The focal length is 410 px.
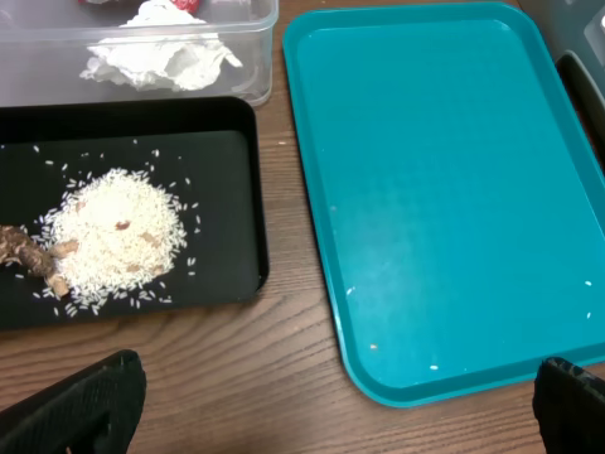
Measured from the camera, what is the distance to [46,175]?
38.3cm

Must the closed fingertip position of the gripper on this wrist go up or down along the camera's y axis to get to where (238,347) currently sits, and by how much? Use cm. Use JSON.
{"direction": "down", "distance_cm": 6.4}

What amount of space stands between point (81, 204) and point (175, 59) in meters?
0.149

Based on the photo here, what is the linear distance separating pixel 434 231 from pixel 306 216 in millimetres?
121

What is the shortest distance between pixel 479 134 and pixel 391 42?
0.480ft

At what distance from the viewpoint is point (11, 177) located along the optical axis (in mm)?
382

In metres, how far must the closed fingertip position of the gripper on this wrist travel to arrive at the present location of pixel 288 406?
0.256

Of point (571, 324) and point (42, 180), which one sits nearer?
point (571, 324)

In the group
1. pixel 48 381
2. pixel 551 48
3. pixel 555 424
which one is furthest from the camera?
pixel 551 48

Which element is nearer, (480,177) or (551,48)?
(480,177)

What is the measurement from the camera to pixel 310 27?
17.75 inches

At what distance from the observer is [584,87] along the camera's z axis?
0.423m

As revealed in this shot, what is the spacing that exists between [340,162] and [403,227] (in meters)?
0.089

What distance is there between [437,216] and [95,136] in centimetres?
32.9

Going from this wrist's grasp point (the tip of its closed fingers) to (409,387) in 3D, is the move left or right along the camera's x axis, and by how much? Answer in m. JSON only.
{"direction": "right", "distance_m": 0.079}

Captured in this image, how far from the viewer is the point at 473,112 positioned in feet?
1.401

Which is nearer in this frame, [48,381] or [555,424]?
[555,424]

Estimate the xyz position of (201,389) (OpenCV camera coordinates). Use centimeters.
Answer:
(-7.9, 12.7, 32.8)

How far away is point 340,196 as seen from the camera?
388 mm

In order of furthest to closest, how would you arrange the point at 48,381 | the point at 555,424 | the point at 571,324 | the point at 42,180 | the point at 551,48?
the point at 551,48 > the point at 42,180 > the point at 571,324 > the point at 48,381 > the point at 555,424

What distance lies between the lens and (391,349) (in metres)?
0.339

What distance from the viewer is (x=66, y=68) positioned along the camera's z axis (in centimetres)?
34.9

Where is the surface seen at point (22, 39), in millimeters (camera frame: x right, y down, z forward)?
(-203, -136, 316)

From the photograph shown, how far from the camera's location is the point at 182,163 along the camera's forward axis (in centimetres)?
39.2

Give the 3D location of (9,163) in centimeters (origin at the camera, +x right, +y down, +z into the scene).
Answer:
(-25.8, -5.6, 38.6)

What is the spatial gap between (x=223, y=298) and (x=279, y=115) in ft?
0.624

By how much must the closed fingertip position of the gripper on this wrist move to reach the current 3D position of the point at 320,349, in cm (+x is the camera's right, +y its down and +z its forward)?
(0.8, 6.8, 24.6)
